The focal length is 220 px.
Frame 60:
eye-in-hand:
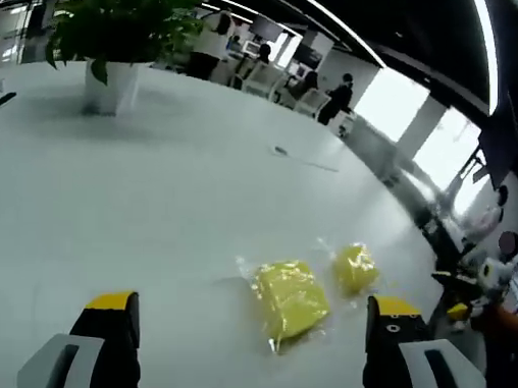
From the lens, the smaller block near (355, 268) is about 30.3 centimeters away.
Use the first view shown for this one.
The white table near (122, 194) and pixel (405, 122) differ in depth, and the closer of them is the white table near (122, 194).
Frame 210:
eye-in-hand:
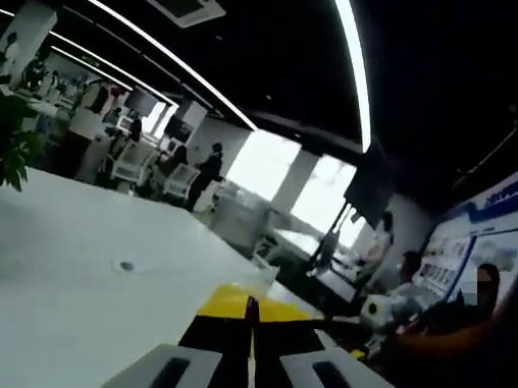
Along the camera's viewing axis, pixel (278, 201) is 524.3 centimeters out.
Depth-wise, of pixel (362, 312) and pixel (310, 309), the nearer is pixel (362, 312).
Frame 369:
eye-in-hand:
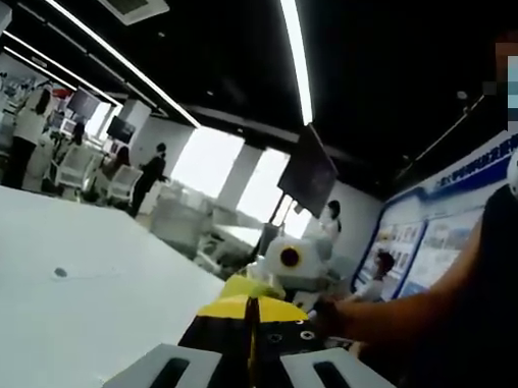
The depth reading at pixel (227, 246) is 240.5 centimeters.
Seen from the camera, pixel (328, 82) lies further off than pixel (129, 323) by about 199.7 centimeters.
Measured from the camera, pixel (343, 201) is 447.0 centimeters away.
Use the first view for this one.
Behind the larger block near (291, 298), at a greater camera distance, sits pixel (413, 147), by 362.9 centimeters.
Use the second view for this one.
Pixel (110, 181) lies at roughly 237.0 centimeters from the camera.
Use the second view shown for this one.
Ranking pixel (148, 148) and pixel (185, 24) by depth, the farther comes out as pixel (148, 148).
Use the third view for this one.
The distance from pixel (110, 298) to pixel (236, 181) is 483.7 centimeters.
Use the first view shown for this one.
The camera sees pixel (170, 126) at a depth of 43.9 centimeters.
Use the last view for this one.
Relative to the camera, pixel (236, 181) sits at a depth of 522.1 centimeters.
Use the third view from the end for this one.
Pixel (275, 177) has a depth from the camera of 47.7 centimeters.
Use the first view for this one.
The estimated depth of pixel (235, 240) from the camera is 29.2 centimeters.
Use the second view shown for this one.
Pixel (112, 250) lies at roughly 51.9 centimeters from the camera.
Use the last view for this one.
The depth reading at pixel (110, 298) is 42.5 centimeters.
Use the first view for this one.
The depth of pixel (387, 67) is 417.1 centimeters.
